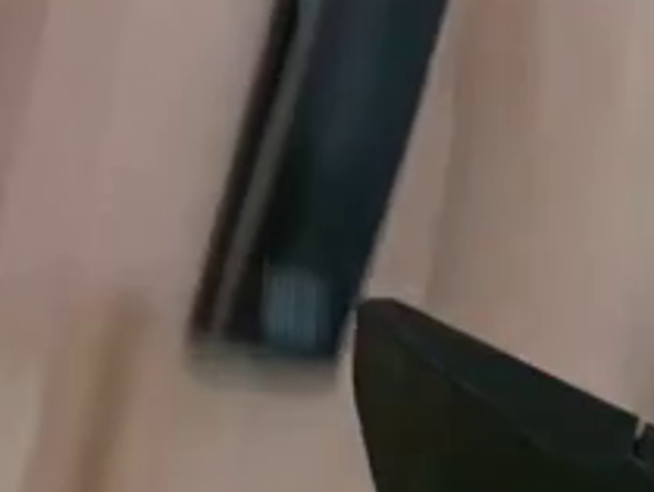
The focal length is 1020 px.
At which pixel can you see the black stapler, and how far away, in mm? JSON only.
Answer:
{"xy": [339, 117], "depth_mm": 235}

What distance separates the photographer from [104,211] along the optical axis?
0.26m

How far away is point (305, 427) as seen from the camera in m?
0.27

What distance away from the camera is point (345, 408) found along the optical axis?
0.27 metres

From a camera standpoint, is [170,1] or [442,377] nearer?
[442,377]

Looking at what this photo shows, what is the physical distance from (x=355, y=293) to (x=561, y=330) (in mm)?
75

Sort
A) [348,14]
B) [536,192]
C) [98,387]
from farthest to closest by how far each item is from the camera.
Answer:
[536,192] → [98,387] → [348,14]

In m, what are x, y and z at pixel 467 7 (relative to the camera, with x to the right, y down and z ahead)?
(0.037, -0.066, 0.292)

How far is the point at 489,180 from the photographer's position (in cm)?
28.9

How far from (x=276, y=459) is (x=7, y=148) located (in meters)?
0.11

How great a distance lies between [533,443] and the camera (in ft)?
0.26

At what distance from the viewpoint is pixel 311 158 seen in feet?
0.77

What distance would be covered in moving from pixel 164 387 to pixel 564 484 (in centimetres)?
19.4

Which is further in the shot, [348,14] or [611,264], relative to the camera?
[611,264]

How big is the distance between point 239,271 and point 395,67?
5.8cm

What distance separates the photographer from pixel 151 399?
0.26 m

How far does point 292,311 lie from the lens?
0.768 ft

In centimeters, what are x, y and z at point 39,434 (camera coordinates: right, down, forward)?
(-7.2, 4.8, 25.0)
